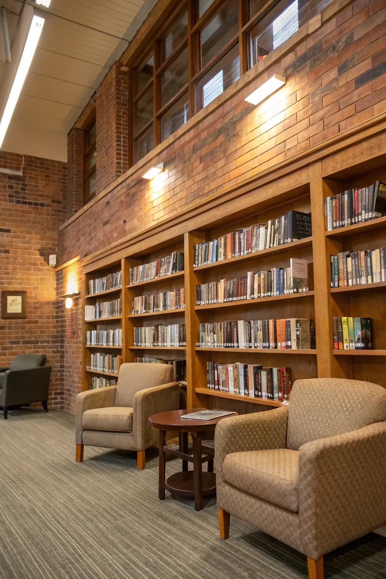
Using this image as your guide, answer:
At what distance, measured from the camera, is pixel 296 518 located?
1882mm

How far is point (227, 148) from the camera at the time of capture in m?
3.75

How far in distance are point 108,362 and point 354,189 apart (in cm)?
398

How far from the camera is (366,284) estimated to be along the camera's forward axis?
2502 mm

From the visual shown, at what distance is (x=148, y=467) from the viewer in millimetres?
3689

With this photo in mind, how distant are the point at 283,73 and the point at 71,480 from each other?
348 centimetres

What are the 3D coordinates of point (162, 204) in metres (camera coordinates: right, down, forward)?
(-0.32, -0.90, 4.68)

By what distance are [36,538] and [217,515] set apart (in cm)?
104

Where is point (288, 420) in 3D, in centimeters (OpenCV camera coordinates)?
(57, 78, 263)

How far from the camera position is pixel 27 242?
7738 millimetres

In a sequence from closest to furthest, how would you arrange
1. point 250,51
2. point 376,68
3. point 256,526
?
point 256,526 → point 376,68 → point 250,51

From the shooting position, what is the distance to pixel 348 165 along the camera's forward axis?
2623mm

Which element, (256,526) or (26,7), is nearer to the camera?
(256,526)

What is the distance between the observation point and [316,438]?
7.94 ft

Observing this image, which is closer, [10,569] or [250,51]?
[10,569]

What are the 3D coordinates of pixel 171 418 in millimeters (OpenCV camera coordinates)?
(-148, 898, 3059)

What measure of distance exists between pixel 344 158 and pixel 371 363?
126 centimetres

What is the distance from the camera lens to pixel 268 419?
254 cm

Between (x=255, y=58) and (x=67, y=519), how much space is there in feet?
12.4

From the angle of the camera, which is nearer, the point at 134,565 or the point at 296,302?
the point at 134,565

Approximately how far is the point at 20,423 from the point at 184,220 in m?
3.78

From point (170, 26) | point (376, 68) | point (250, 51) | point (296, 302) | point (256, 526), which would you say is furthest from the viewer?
point (170, 26)

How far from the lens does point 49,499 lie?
10.1 feet
